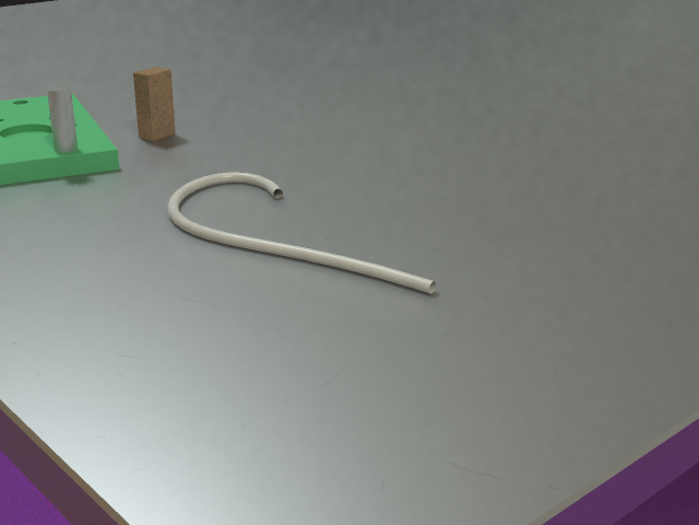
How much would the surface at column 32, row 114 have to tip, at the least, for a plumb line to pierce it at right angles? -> 0°
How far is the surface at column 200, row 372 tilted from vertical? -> 90°
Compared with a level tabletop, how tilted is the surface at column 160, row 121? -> 90°
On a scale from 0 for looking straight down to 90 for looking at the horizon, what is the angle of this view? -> 66°
